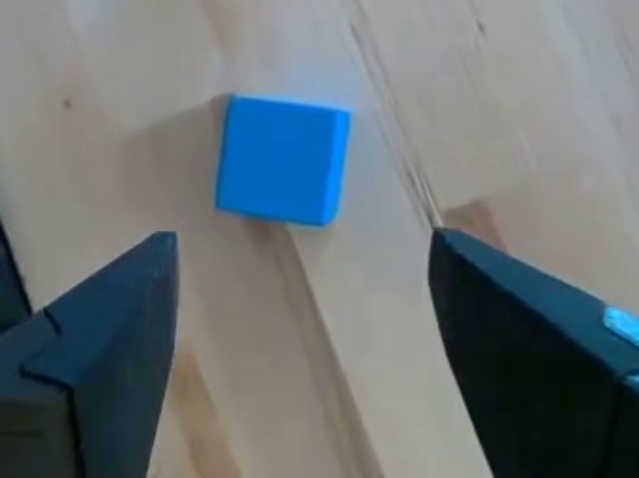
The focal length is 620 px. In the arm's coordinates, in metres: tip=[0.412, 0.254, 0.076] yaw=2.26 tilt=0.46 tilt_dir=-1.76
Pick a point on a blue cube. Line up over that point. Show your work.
Blue cube: at (285, 137)
Spot straight below the gripper: (363, 211)
Gap right in the picture ≈ -0.016 m
Gap up in the picture ≈ 0.021 m
Picture right, in the arm's axes = (cos(yaw), sin(yaw)) = (cos(2.26), sin(2.26)) = (-0.636, 0.772)
Picture up, in the arm's axes = (-sin(yaw), cos(yaw)) = (-0.772, -0.636)
Move = gap right * picture right + gap up * picture up = -0.016 * (-0.636, 0.772) + 0.021 * (-0.772, -0.636) = (-0.006, -0.026) m
Target = tip + move = (0.412, 0.254) + (-0.006, -0.026) = (0.406, 0.228) m
Length of the move = sqrt((-0.006)^2 + (-0.026)^2) = 0.027 m
Lined up to begin with (within 0.02 m)? 0.027 >= 0.02, so no
